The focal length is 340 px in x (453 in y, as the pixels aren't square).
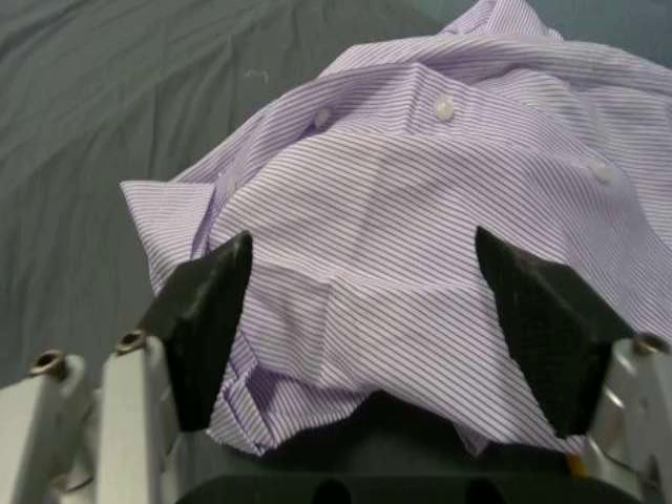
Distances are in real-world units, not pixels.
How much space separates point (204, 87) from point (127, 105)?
0.081m

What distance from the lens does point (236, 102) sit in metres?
0.346

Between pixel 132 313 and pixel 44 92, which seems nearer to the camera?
pixel 132 313

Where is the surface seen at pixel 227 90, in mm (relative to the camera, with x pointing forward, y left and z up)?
(357, 111, 130)

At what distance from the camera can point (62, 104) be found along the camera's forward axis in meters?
0.369

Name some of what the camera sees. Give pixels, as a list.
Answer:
- shirt (420, 210)

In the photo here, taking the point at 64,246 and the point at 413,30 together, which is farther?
the point at 413,30

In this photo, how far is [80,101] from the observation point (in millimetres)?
370

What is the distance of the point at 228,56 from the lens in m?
0.391

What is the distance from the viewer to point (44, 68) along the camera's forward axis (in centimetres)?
41.0

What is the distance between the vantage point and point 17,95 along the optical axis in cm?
38.7

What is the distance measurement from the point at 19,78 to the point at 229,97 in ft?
0.900

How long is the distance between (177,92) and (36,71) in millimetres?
202

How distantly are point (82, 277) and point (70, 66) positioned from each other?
0.267 meters

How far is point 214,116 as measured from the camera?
13.25 inches

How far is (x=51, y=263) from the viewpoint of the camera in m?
0.269

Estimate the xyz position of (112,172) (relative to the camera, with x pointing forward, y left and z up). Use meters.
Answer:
(0.309, 0.200, 0.057)
